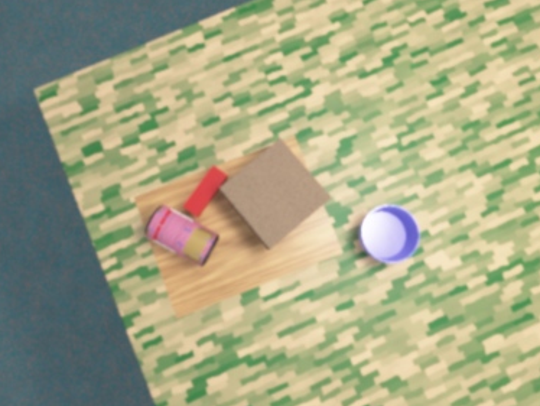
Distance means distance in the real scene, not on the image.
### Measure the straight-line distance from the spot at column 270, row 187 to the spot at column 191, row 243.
Roughly 16.9 cm.

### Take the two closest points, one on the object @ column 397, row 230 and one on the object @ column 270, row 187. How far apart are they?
Roughly 7.1 cm.

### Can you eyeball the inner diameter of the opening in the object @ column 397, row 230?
Roughly 9.7 cm.

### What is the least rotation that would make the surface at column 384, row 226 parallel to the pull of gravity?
Roughly 90°.

